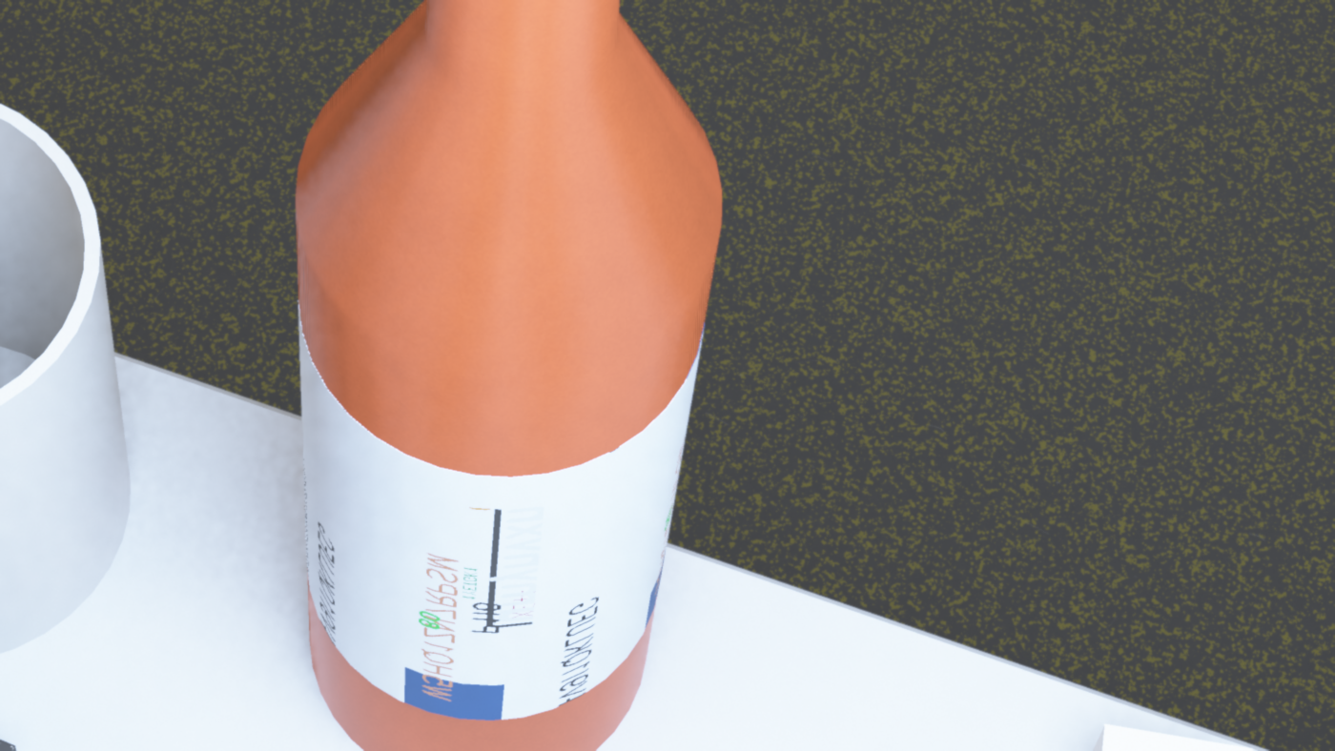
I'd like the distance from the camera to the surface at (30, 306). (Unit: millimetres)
774

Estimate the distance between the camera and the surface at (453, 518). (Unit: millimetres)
642

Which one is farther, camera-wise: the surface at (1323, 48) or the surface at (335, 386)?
surface at (1323, 48)

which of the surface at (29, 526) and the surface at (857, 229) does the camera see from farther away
surface at (857, 229)

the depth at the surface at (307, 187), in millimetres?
605

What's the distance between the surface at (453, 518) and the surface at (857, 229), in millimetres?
1114

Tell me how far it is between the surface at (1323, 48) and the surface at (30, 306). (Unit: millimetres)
1167

